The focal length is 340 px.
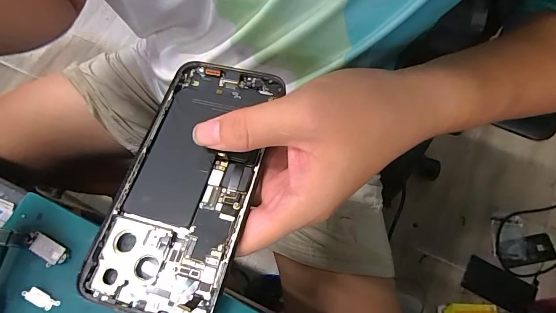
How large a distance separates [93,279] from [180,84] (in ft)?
0.432

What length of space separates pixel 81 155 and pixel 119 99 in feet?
0.646

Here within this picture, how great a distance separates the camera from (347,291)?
391 mm

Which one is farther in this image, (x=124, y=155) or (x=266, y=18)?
(x=124, y=155)

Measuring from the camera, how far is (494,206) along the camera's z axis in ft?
3.013

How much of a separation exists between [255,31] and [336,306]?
0.993 feet

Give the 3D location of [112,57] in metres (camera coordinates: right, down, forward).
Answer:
(-0.263, -0.157, 0.541)

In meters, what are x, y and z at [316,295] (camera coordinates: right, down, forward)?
(0.044, 0.163, 0.389)

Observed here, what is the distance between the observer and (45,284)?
0.189 meters

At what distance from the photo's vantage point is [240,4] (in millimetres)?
248

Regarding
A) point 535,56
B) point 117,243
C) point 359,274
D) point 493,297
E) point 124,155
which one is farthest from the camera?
point 493,297

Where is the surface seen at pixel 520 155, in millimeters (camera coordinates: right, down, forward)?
(702, -3, 971)

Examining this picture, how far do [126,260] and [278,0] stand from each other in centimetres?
18.9

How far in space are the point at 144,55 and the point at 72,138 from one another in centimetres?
24.7

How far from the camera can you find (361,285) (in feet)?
1.308

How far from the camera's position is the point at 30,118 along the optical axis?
0.586 meters

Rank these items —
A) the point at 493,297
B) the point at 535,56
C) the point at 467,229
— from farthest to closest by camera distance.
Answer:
the point at 467,229 > the point at 493,297 > the point at 535,56

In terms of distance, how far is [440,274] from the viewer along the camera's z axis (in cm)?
86.4

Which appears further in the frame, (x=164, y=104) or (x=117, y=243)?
(x=164, y=104)

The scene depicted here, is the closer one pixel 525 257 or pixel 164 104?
pixel 164 104

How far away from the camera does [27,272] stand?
19.2cm

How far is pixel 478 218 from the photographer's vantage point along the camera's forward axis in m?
0.914

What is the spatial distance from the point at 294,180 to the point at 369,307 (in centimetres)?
27.3
